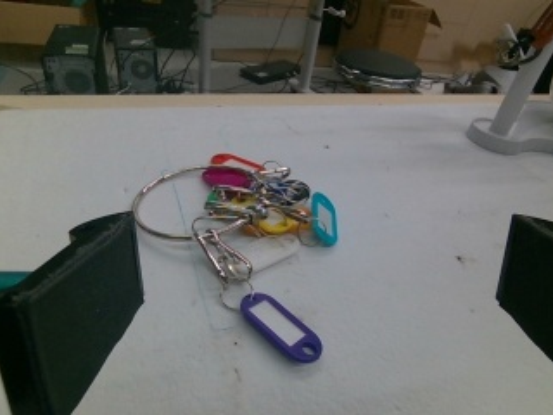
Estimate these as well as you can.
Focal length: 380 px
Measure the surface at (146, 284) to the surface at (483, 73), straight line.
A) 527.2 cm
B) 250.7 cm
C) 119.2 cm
B
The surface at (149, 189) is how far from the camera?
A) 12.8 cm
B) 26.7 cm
B
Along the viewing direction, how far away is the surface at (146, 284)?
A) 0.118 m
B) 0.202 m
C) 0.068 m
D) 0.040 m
B
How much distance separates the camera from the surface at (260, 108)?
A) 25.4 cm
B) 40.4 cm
B
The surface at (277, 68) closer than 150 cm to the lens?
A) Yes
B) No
B
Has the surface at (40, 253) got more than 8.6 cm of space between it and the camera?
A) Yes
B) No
A
